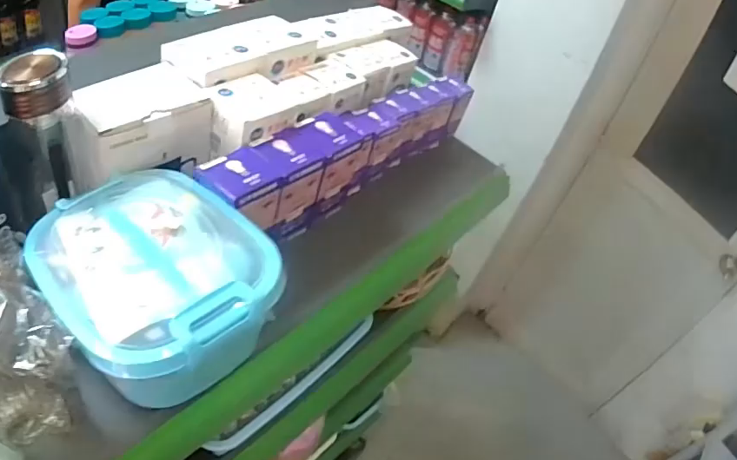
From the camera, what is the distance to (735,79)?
1139mm

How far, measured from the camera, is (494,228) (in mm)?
1736

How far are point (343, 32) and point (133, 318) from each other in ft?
1.570

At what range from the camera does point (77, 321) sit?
1.053 ft

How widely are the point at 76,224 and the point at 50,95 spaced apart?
117 mm

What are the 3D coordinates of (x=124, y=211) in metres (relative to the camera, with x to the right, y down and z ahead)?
(-0.198, -0.020, 0.406)

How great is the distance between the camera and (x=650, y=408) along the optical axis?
1559 mm

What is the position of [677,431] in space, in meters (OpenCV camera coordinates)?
(1.074, 0.618, 1.497)

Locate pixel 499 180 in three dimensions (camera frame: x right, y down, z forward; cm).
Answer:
(18.0, -7.0, 71.7)

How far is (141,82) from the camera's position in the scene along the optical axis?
18.59 inches

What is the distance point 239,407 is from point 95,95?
321 millimetres

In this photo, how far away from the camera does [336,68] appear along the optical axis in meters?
0.604

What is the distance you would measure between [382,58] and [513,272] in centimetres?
129.9

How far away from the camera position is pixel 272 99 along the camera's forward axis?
0.515m

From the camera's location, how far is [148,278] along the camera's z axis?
1.173ft

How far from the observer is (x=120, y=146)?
1.423 feet
